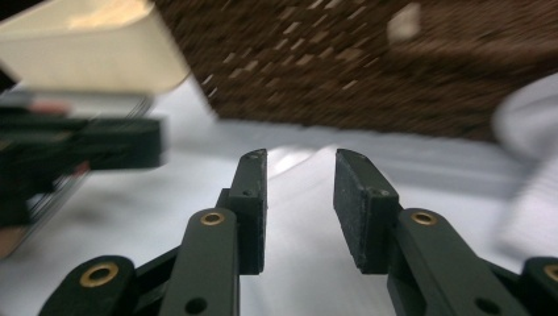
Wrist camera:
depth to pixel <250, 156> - 10.2 centimeters.
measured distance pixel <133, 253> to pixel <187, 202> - 4.4 centimeters.
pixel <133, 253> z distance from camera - 17.2 centimeters.
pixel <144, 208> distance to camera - 19.5 centimeters.
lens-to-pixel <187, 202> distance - 19.1 centimeters.
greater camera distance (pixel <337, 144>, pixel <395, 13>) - Pixel <337, 144>.
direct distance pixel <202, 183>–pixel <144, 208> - 4.2 centimeters.
